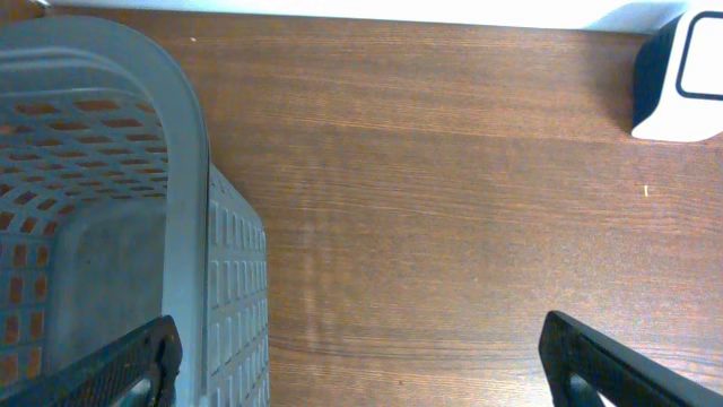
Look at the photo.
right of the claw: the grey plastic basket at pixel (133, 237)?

nope

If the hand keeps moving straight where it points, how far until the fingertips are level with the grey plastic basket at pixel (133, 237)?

~29.6 centimeters

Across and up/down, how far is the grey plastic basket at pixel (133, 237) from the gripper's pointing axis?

27.0 centimeters to the left, 15.2 centimeters down

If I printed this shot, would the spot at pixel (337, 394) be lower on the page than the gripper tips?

yep

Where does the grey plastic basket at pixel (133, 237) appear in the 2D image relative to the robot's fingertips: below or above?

above

